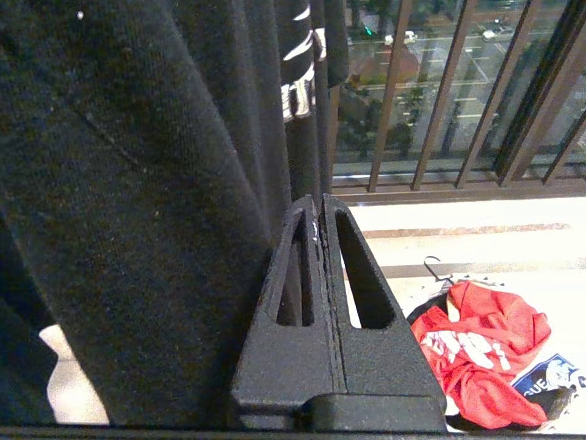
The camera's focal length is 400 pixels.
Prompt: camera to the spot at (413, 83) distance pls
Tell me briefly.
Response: Around 93.5 cm.

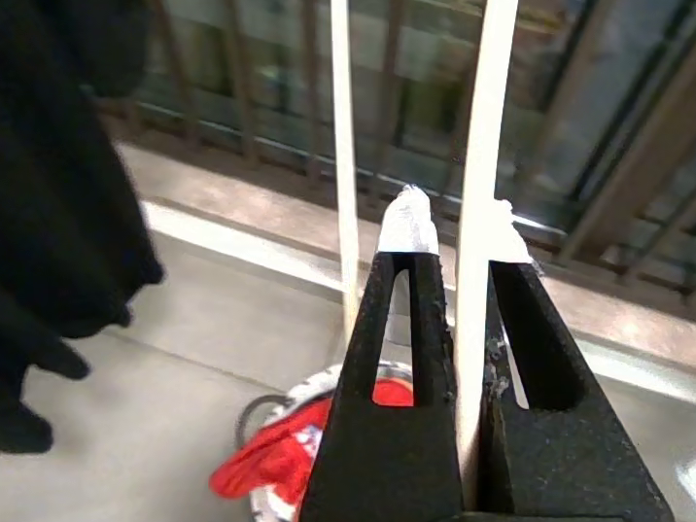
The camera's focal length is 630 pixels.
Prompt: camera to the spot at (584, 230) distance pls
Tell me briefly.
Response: Around 109.3 cm.

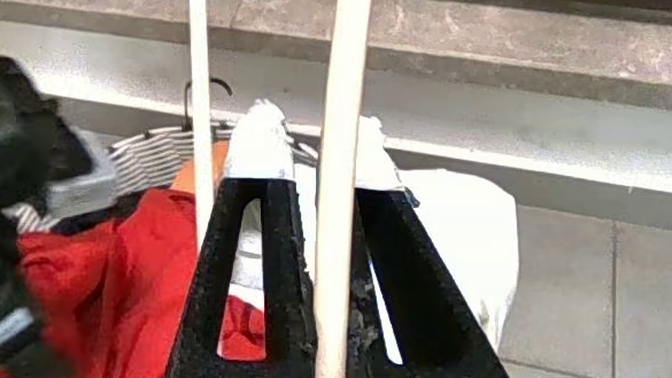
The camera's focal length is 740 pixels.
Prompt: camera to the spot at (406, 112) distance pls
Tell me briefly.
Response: Around 98.1 cm.

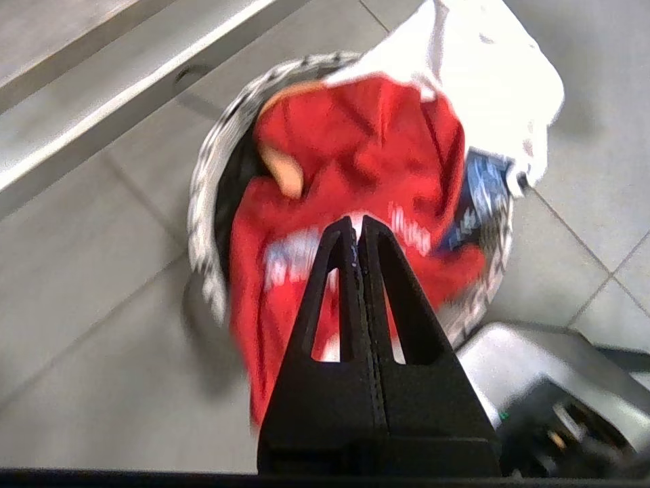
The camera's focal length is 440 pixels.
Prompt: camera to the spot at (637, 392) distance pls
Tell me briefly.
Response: Around 59.4 cm.

